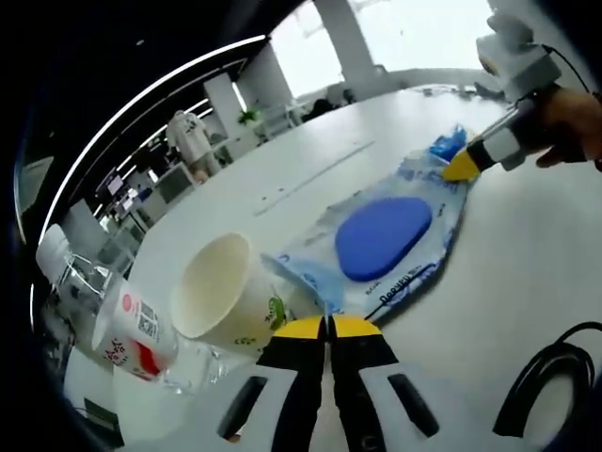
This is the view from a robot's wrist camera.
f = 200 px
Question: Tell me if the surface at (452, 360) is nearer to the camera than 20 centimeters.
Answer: yes

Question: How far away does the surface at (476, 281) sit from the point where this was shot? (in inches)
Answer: around 4.6 inches

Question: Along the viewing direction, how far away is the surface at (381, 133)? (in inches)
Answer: around 16.4 inches

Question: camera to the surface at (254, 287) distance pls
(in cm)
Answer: around 9.7 centimeters

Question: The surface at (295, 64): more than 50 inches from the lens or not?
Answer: yes

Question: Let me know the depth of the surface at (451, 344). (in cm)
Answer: around 9.5 centimeters

